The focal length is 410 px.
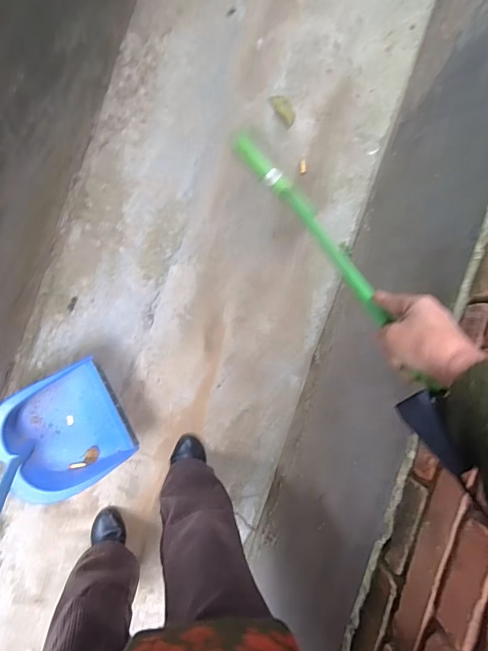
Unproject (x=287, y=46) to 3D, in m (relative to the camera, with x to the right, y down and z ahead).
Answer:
(0.108, -0.698, 1.032)

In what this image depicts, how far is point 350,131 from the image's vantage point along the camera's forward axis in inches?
40.97

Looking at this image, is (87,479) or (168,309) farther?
(168,309)

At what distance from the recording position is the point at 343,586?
585 mm

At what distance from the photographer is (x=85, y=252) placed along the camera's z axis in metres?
0.94

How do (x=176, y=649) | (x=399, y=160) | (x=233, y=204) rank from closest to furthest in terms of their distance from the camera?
(x=176, y=649) < (x=399, y=160) < (x=233, y=204)

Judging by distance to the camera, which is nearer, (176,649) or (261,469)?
(176,649)

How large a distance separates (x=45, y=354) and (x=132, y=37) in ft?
2.42

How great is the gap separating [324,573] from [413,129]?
2.882 feet

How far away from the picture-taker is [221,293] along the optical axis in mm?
1023

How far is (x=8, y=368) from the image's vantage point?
868 millimetres

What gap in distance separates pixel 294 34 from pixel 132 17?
0.39 meters

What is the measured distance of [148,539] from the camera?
101.8 centimetres

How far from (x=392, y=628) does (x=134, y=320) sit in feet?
2.50

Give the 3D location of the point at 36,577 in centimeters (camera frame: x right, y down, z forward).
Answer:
(-48.2, 58.5, 95.9)

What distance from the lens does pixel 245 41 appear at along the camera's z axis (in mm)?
1015

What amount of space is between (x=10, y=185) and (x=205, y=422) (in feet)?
2.14

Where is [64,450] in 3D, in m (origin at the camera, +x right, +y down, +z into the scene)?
(-0.369, 0.258, 0.850)

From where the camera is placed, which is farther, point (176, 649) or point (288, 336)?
point (288, 336)

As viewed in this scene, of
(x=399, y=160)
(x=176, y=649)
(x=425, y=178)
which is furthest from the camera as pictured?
(x=399, y=160)

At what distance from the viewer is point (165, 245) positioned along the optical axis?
1004mm

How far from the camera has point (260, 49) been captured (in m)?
1.03

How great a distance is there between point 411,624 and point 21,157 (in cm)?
82.4
